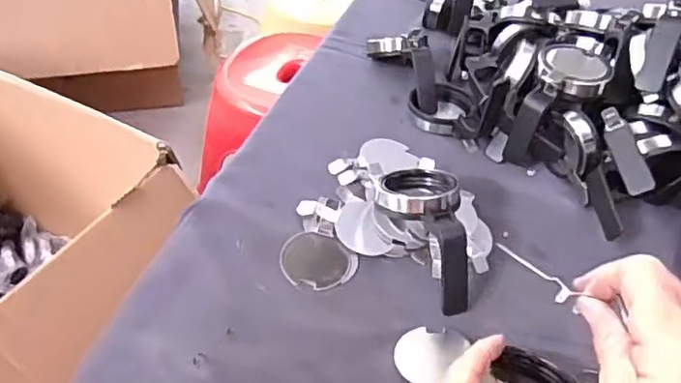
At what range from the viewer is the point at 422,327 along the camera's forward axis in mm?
462

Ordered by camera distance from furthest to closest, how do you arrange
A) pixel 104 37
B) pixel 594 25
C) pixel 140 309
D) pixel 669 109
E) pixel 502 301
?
1. pixel 104 37
2. pixel 594 25
3. pixel 669 109
4. pixel 502 301
5. pixel 140 309

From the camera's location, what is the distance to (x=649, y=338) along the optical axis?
0.898 ft

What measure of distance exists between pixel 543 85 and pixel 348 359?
1.017 feet

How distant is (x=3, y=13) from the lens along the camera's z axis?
1.18m

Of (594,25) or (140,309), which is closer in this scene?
(140,309)

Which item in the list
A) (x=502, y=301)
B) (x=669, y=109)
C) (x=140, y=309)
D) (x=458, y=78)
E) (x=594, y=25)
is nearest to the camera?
(x=140, y=309)

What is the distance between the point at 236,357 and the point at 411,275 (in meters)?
0.15

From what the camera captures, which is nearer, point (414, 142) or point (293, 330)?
point (293, 330)

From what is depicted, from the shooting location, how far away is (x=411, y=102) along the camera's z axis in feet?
2.12

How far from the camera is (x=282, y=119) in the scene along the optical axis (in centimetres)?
63.5

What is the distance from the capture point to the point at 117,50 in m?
1.20

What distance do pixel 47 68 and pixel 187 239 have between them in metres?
0.93

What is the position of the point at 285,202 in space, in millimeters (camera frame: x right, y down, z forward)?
(-49, 10, 543)

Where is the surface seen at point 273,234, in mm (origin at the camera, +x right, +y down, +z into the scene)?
(-57, 36, 513)

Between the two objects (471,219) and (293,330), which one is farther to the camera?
(471,219)

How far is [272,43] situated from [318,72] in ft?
1.72

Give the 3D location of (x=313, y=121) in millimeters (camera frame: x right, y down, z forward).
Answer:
(-28, -73, 635)

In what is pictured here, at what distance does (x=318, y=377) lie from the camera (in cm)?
43.5

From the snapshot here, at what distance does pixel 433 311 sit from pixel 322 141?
0.726 feet

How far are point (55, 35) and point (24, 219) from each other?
41.0 centimetres

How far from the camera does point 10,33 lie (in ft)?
3.93

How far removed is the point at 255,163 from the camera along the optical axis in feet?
1.91
